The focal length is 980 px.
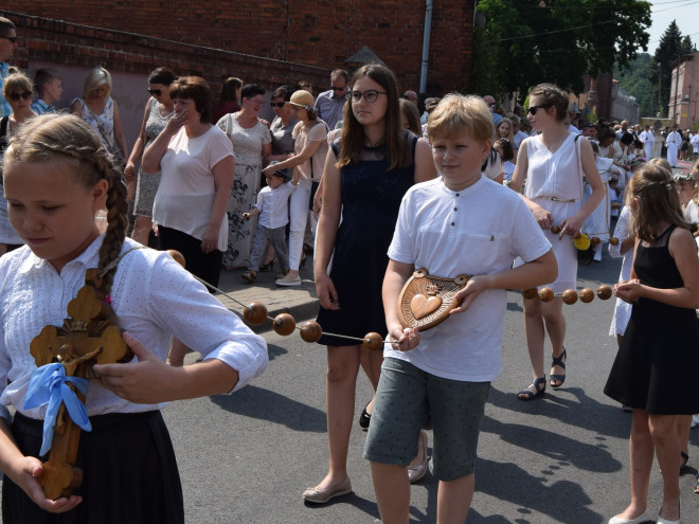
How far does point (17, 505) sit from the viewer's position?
7.58 feet

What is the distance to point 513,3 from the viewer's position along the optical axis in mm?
48914

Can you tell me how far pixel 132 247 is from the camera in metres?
2.25

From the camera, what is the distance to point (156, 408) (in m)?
2.34

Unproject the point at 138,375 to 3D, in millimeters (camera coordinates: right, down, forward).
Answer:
(-433, 232, 1990)

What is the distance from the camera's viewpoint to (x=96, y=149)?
7.22 feet

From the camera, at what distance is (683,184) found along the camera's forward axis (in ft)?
21.1

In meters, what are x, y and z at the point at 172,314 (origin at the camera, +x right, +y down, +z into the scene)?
(-0.40, 0.12, 2.22)

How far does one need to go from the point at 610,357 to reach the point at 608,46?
48.0 metres

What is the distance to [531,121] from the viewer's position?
6780 millimetres

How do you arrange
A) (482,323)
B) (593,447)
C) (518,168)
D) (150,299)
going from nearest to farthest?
(150,299) < (482,323) < (593,447) < (518,168)

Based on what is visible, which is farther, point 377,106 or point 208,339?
point 377,106

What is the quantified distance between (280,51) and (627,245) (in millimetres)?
16735

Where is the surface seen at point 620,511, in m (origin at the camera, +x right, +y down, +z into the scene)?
(1.33, 1.23, 4.91)

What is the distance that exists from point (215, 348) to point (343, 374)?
246 centimetres

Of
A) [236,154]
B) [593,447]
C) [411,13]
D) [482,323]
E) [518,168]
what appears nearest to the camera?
[482,323]

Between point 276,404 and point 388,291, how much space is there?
2.73 meters

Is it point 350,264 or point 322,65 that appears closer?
point 350,264

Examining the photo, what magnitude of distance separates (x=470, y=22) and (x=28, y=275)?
2032 centimetres

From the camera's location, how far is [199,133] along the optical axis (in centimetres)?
647

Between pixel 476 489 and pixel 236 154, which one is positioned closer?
pixel 476 489

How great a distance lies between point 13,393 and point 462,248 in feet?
6.47

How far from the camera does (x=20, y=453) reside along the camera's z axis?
210 centimetres
